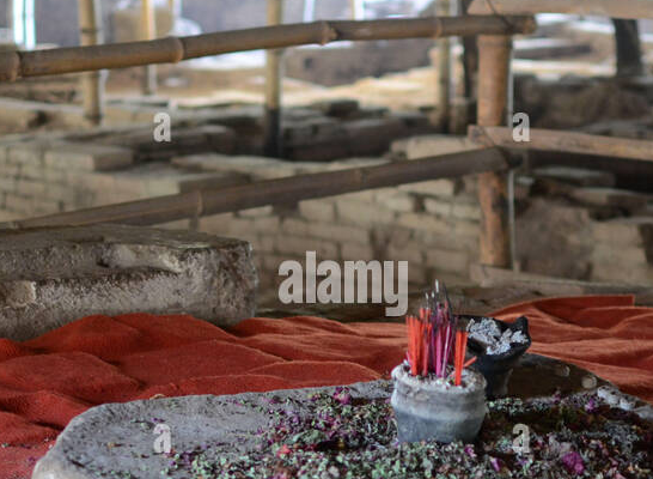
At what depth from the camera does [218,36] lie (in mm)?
6018

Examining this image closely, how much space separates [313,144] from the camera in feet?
40.0

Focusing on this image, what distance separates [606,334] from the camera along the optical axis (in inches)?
200

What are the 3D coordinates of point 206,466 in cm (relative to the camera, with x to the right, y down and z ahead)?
(-27, 50, 329)

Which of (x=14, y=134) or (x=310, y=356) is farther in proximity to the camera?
(x=14, y=134)

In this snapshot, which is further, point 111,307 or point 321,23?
point 321,23

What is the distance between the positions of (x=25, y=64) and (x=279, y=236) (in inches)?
179

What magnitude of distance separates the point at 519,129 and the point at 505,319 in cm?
136

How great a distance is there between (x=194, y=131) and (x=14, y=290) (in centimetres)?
712

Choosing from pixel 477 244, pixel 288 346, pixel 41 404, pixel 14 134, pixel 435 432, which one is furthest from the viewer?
pixel 14 134

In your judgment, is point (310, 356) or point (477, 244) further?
point (477, 244)

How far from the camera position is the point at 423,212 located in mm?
9346

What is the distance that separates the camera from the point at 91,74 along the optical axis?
12580mm

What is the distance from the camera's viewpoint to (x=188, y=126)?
12.2 m

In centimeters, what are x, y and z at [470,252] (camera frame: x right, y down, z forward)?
(88, 8, 912)

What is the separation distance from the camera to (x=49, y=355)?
4.48m

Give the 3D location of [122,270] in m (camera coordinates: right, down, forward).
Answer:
(-0.68, 0.10, 5.03)

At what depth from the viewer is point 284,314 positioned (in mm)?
5523

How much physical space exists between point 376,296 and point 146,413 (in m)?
5.00

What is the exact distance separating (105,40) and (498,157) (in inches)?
728

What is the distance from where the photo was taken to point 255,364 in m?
4.47

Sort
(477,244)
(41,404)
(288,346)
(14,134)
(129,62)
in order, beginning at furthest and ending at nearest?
(14,134) → (477,244) → (129,62) → (288,346) → (41,404)

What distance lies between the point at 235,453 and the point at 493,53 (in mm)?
3405
